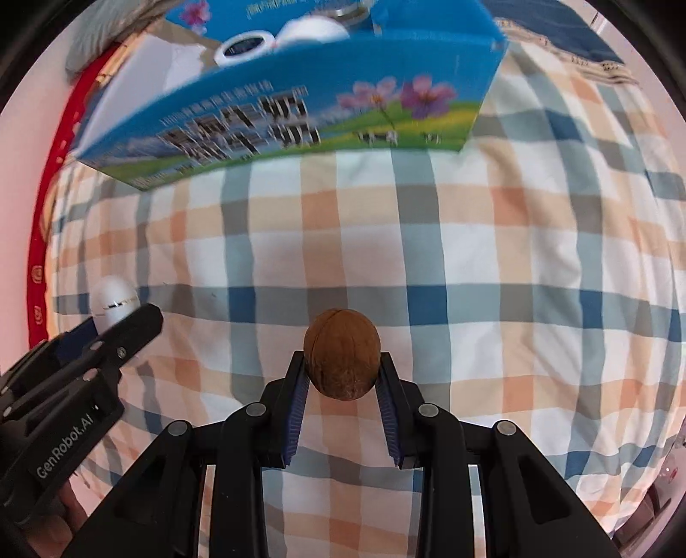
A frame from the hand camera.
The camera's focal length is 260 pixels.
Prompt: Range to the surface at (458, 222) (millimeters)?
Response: 172 mm

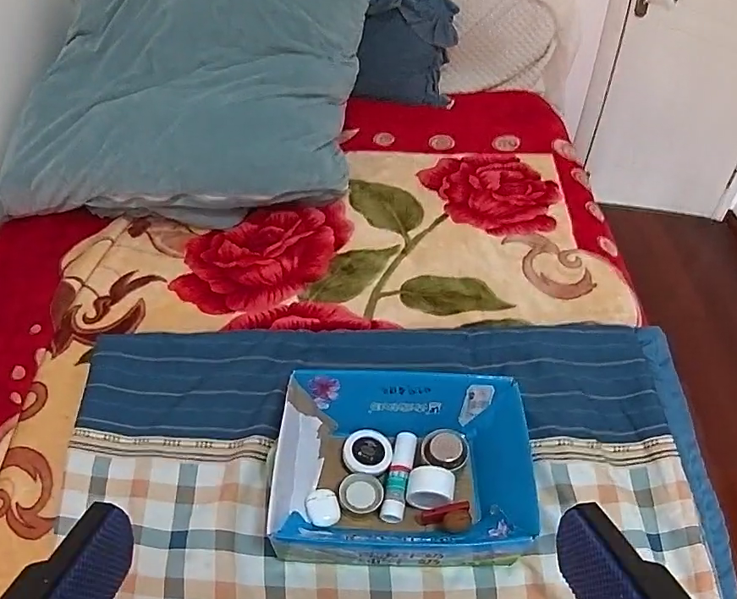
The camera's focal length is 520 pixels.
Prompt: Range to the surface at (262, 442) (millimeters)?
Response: 741 mm

